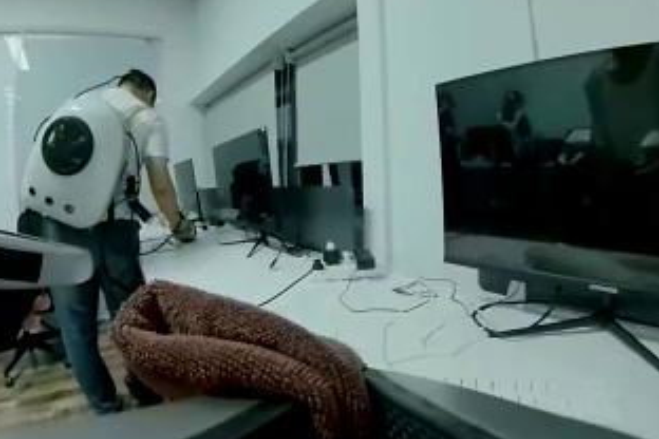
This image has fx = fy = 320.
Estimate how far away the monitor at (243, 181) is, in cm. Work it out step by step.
True span ≈ 33.7 cm
Edge pixels: (238, 136), (248, 220)
Apparent span = √((248 − 238)² + (220 − 136)²) = 85 px
Depth = focal length × true span ÷ apparent span = 320 × 33.7 ÷ 85 = 126.9 cm
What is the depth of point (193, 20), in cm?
253.7
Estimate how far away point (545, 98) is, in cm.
43.4
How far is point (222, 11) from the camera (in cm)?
197.9
